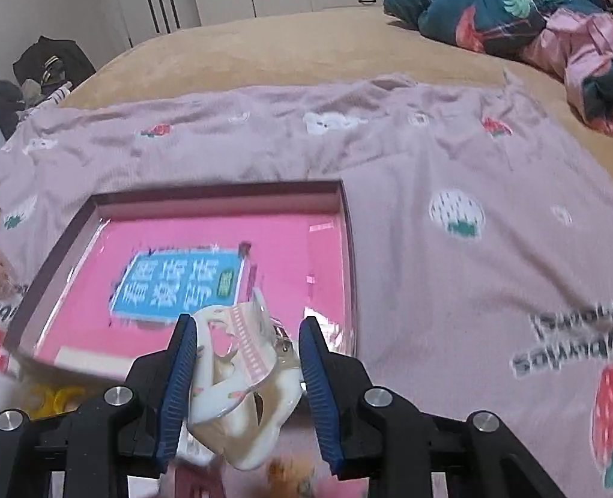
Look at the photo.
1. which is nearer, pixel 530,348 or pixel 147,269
pixel 530,348
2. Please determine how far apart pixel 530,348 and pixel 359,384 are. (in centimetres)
roughly 24.9cm
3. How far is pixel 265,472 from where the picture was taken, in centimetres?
roughly 21.2cm
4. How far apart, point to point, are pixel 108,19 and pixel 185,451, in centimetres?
roughly 353.8cm
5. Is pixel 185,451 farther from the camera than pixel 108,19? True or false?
false
